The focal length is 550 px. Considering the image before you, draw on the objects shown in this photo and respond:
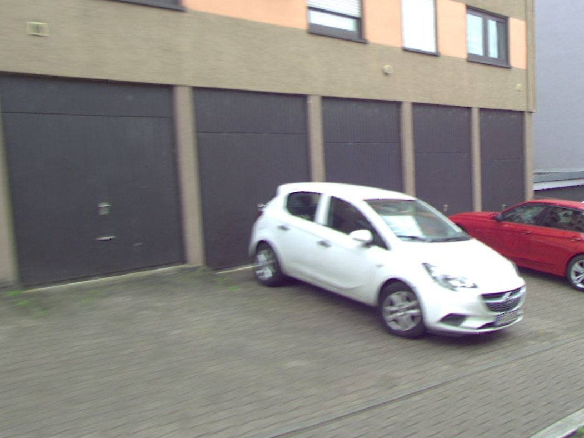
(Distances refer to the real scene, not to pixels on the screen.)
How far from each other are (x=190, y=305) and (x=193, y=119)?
3.14 metres

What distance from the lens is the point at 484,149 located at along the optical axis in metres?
13.3

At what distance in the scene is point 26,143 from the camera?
7.48 meters

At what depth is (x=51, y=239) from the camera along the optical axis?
7.69m

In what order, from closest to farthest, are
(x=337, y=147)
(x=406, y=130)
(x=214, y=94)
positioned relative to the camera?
(x=214, y=94), (x=337, y=147), (x=406, y=130)

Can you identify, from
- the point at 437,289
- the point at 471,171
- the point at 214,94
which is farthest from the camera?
the point at 471,171

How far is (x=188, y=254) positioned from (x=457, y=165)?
678cm

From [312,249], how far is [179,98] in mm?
3190

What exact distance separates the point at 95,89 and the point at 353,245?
4124 millimetres

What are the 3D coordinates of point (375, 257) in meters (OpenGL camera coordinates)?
(0.96, -0.42, -6.23)

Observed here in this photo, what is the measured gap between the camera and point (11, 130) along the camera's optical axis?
24.2 feet

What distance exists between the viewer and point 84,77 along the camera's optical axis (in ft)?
25.6

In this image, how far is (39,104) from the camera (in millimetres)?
7550

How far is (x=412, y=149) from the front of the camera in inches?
454

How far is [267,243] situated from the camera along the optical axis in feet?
26.0

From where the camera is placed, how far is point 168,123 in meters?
8.55

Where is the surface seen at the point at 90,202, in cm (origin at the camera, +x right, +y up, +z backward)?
(-265, 22, -793)

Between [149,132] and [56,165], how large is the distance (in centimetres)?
131

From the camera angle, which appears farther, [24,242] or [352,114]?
[352,114]

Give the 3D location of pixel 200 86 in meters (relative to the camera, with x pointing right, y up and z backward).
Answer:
(-1.36, 1.96, -8.79)

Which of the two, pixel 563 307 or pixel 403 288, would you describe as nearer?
pixel 403 288

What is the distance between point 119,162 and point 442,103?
7214mm

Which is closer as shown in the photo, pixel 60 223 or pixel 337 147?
pixel 60 223
